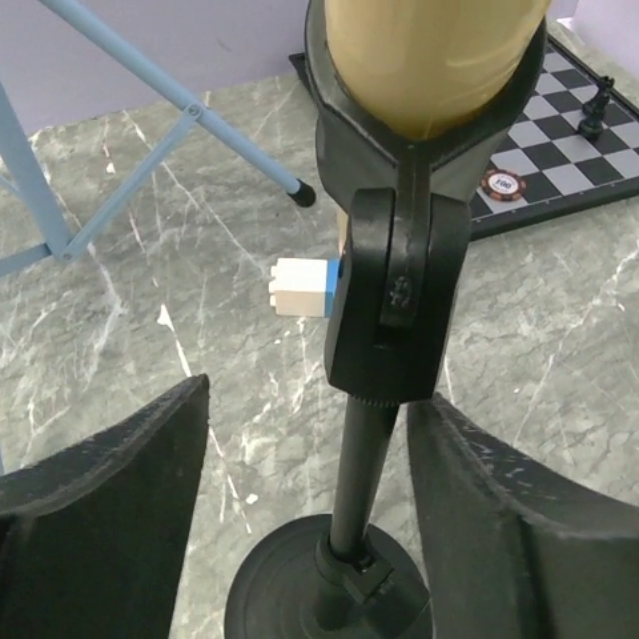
### How far must the arm move sideways so the gripper is aligned with the black mic stand at 354,466 in cm?
right by 1.2

### At what distance from the camera does the black mic stand at 354,466 appear in cm?
14.8

